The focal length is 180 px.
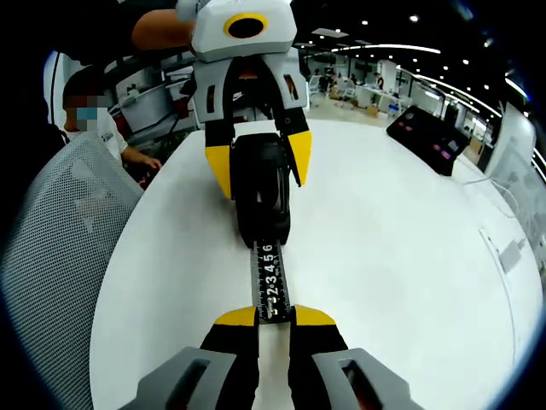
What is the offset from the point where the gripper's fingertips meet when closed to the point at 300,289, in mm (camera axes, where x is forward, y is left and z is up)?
(14, -17, 3)

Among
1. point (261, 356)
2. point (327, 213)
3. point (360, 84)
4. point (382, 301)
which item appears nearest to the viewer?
point (261, 356)

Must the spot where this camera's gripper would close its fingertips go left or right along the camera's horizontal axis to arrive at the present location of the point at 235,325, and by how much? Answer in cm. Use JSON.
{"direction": "left", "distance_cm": 2.4}

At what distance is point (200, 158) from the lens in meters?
0.321

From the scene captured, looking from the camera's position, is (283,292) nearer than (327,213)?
Yes

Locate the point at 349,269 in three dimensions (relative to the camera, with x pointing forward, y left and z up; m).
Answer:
(0.148, -0.067, -0.047)

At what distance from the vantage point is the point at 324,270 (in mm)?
150

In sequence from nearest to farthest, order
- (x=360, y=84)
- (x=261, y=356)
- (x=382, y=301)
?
(x=261, y=356) → (x=382, y=301) → (x=360, y=84)

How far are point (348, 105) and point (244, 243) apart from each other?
461.9 cm

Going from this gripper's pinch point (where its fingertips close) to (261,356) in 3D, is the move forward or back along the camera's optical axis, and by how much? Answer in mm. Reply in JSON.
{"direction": "back", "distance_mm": 25}

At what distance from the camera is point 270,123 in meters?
0.454

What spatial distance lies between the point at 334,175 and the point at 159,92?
130.1 cm

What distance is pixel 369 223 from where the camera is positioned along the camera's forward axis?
18.2 centimetres

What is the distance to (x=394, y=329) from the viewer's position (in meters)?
0.102

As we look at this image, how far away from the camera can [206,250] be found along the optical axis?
17.2cm

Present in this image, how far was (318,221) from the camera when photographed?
191 millimetres

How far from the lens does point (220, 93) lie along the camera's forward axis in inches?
4.59

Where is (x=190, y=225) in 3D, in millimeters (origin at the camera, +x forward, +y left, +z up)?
(197, 99, -9)

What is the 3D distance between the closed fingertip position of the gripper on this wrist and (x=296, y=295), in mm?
17

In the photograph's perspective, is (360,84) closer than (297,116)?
No

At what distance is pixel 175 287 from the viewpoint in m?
0.142

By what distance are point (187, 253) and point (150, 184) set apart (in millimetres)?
196

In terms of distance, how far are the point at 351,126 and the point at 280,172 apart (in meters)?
0.422

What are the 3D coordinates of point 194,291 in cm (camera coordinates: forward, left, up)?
(14.0, 7.1, -6.6)

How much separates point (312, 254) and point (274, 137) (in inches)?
4.37

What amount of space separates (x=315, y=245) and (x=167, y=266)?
0.151 metres

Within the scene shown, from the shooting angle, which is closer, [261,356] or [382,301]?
[261,356]
